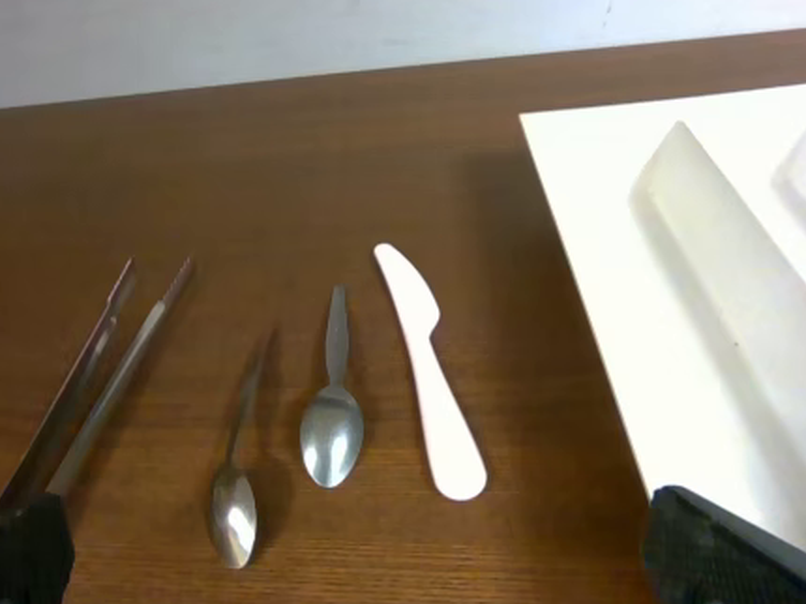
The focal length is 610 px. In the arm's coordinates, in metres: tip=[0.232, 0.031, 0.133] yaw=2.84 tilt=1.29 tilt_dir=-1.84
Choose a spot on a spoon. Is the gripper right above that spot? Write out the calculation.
Spoon: pixel (332, 419)
Going straight down, the gripper lands: below the image
Gap right in the image ≈ -0.029 m
Gap up in the image ≈ 0.121 m
Image right, in the arm's axes = (cos(yaw), sin(yaw)) = (cos(2.84), sin(2.84)) = (-0.955, 0.297)
Image up, in the arm's axes = (-sin(yaw), cos(yaw)) = (-0.297, -0.955)
Move = gap right × image right + gap up × image up = -0.029 × (-0.955, 0.297) + 0.121 × (-0.297, -0.955) = (-0.008, -0.124) m
Target = tip + move = (0.232, 0.031) + (-0.008, -0.124) = (0.224, -0.093) m
Length of the move = √((-0.008)² + (-0.124)²) = 0.124 m
Lined up (within 0.02 m)? 0.124 ≥ 0.02, so no
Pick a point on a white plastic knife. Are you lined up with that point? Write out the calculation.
White plastic knife: pixel (454, 454)
Going straight down, the gripper lands: below the image
Gap right in the image ≈ 0.024 m
Gap up in the image ≈ 0.106 m
Image right, in the arm's axes = (cos(yaw), sin(yaw)) = (cos(2.84), sin(2.84)) = (-0.955, 0.297)
Image up, in the arm's axes = (-sin(yaw), cos(yaw)) = (-0.297, -0.955)
Move = gap right × image right + gap up × image up = 0.024 × (-0.955, 0.297) + 0.106 × (-0.297, -0.955) = (-0.054, -0.094) m
Target = tip + move = (0.232, 0.031) + (-0.054, -0.094) = (0.178, -0.063) m
Length of the move = √((-0.054)² + (-0.094)²) = 0.108 m
Lined up (within 0.02 m)? 0.108 ≥ 0.02, so no
